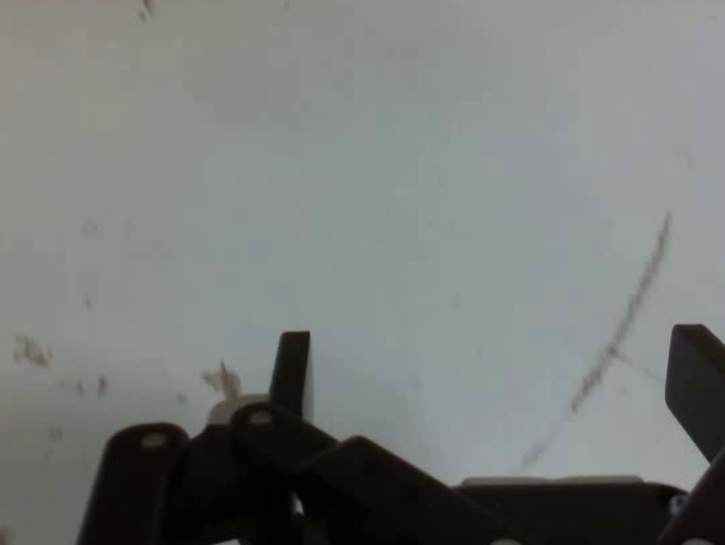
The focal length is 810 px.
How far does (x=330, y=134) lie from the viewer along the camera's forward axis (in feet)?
1.125

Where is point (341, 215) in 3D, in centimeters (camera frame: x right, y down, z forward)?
(-0.9, -2.3, 33.2)

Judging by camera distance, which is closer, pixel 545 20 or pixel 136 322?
pixel 136 322

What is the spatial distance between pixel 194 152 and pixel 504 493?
24.8 cm

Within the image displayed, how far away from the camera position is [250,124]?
0.340 metres

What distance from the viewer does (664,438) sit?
0.316 m

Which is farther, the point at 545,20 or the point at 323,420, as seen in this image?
the point at 545,20

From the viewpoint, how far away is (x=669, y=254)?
34.1 cm

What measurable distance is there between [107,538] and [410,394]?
21.2cm

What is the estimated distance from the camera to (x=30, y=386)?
298 millimetres

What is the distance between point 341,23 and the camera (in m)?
0.361

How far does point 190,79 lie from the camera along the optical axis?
1.129ft

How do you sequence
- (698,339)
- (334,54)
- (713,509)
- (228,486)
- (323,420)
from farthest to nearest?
1. (334,54)
2. (323,420)
3. (698,339)
4. (228,486)
5. (713,509)

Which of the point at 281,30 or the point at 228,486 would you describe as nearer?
the point at 228,486

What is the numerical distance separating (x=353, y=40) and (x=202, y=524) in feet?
0.883

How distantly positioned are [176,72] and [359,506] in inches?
10.84

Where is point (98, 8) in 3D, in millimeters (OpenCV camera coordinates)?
(-114, -115, 350)

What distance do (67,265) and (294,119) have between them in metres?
0.110

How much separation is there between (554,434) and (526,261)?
71 millimetres

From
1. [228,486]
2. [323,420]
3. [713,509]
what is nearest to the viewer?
[713,509]

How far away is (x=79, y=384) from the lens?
300mm

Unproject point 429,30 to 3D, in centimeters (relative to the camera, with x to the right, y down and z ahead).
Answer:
(3.0, -11.0, 36.4)

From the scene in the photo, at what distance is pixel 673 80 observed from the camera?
1.210 ft
